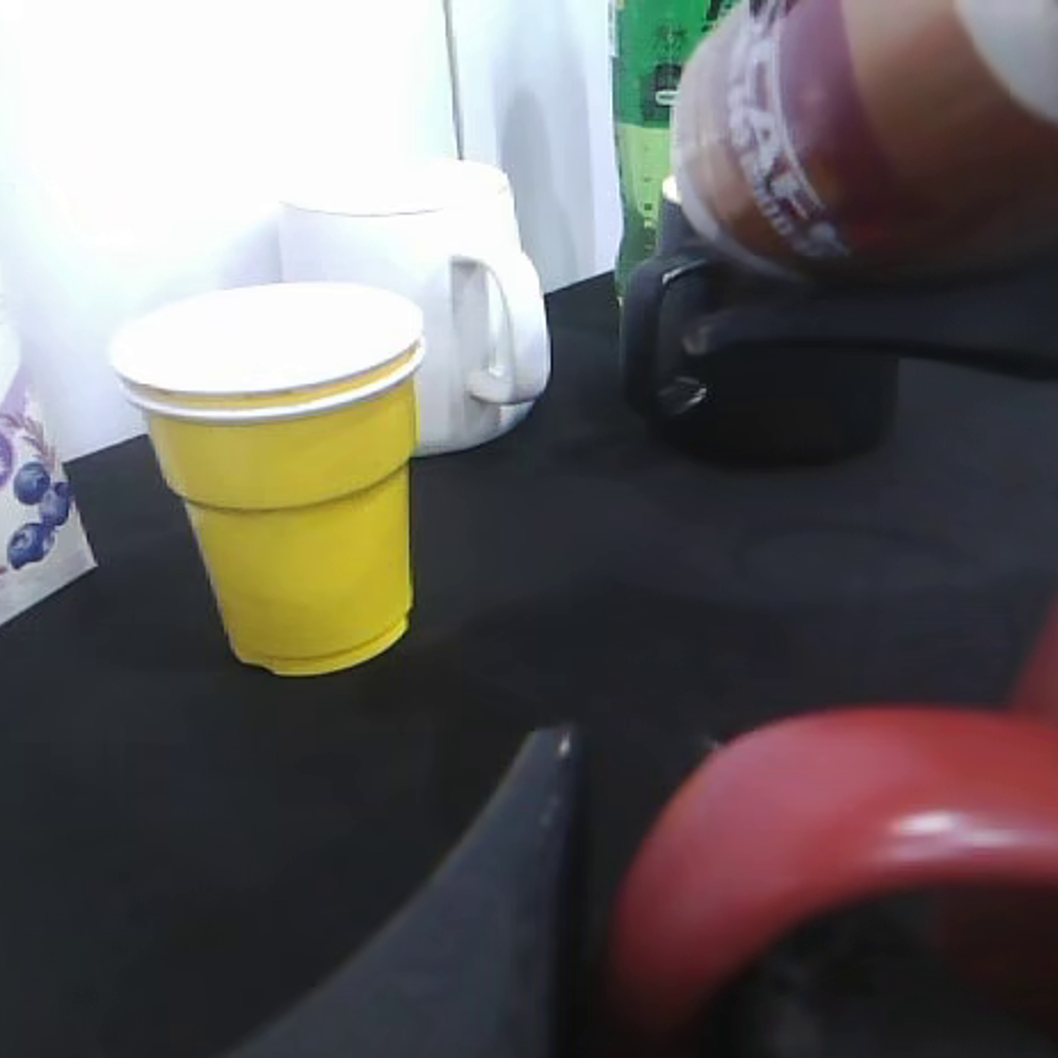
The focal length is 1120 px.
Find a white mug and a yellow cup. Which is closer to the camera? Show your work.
White mug: at (428, 234), depth ≈ 37.3 cm
Yellow cup: at (275, 389), depth ≈ 24.3 cm
Comparison: 24.3 < 37.3
Closer to the camera: yellow cup
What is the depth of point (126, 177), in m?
0.40
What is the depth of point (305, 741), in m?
0.26
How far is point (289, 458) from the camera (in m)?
0.25
